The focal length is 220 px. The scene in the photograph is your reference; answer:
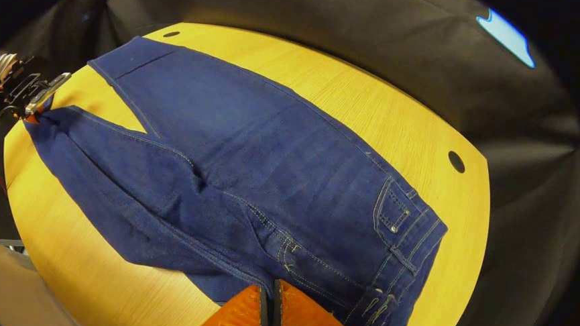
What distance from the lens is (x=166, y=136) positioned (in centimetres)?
26.3

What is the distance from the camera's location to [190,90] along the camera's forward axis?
1.046 feet

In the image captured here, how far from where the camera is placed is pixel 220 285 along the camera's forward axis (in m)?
0.17

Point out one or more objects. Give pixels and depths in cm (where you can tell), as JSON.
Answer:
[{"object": "black cloth wall", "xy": [444, 62]}, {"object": "yellow wooden table", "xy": [377, 116], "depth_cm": 38.6}, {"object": "waist", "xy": [410, 243], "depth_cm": 22.6}]

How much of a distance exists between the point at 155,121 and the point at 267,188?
20.4 centimetres

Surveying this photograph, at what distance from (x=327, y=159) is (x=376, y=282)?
0.605 feet

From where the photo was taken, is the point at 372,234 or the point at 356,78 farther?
the point at 356,78

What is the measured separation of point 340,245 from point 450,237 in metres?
0.21

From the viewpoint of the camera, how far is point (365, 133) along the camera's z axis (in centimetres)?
34.6

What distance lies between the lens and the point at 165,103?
0.29 m

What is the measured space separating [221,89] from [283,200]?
0.23m

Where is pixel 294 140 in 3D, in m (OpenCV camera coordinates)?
(0.006, -0.035, 0.290)

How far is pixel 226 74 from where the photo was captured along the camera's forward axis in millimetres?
360

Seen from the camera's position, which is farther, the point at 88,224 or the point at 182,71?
the point at 182,71

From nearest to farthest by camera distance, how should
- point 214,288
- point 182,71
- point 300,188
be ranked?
1. point 214,288
2. point 300,188
3. point 182,71

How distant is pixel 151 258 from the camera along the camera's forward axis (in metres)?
0.17

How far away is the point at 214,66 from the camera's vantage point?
372mm

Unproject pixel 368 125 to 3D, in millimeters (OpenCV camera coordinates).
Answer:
(139, -78, 361)
